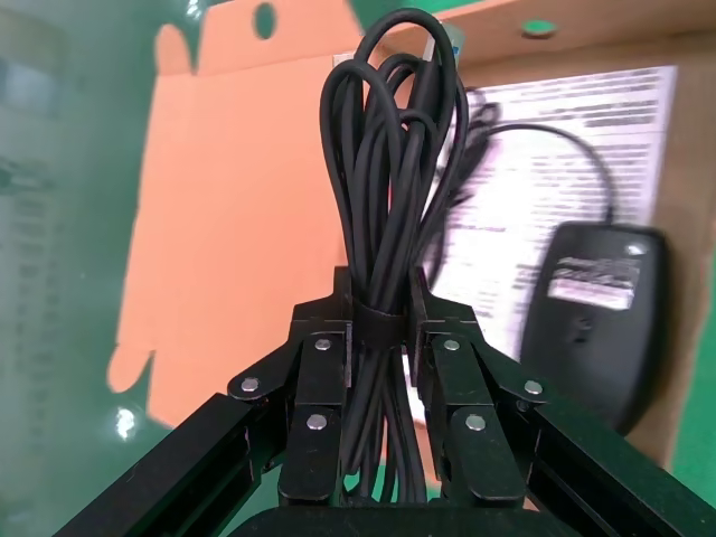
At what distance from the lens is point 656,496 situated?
0.266 feet

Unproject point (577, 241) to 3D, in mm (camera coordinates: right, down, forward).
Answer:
(100, -12, 221)

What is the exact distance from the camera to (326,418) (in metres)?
0.096

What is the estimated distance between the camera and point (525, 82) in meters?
0.253

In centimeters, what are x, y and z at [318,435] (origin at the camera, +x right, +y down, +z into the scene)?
(-0.8, 3.2, 9.2)

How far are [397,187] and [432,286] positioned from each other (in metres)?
0.152

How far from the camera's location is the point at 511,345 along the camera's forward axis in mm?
253

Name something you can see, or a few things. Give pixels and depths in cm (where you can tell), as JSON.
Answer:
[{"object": "mouse", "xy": [593, 326], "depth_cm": 21.1}, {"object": "data cable", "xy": [387, 201]}]

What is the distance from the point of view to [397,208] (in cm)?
14.0

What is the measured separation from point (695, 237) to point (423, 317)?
0.145m

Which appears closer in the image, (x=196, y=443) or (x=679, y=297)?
(x=196, y=443)

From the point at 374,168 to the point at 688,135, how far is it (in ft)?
0.502

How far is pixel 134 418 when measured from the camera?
513mm

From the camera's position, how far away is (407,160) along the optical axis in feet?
0.449

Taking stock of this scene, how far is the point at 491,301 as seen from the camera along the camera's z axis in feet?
0.855

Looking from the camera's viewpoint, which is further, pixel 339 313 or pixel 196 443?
pixel 339 313

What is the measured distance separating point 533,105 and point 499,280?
0.299 feet

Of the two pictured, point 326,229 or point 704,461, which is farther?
point 326,229
